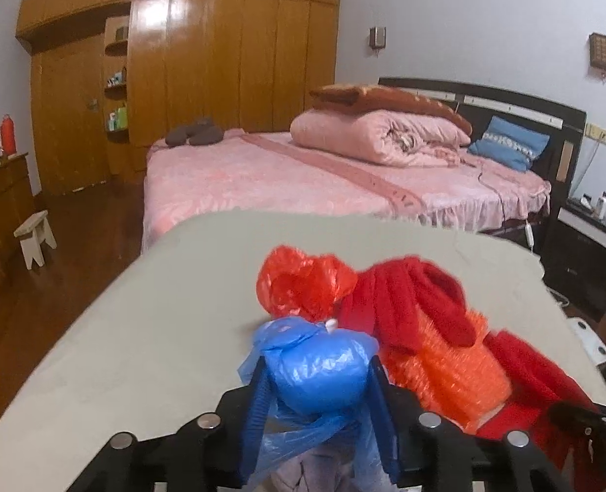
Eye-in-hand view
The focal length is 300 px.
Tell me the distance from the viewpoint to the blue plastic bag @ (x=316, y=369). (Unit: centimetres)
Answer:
10.1
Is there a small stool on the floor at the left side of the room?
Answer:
Yes, a small stool stands on the floor at the left.
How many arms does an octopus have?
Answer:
Eight
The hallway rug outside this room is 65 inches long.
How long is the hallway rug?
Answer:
65 inches
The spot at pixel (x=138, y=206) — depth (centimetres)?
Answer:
219.6
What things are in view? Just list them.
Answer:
Plastic bags, red gloves, bed, folded bedding, pillow, wardrobe, stool, nightstand
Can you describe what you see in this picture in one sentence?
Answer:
A black gripper is at a crumpled blue plastic bag on a pale surface, with red and orange items nearby and a pink-covered bed in the background.
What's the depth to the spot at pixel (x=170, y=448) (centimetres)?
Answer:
5.7
